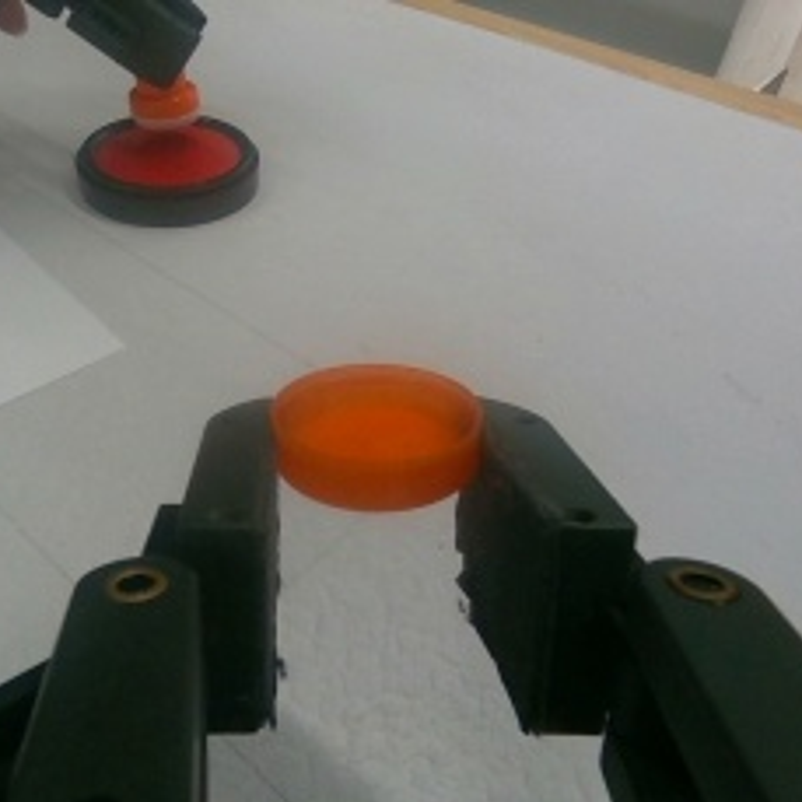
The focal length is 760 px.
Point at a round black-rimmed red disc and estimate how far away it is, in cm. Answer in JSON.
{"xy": [162, 180], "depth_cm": 27.4}
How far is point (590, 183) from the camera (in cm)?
31.1
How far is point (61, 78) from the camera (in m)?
0.36
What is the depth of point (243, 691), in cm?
7.5
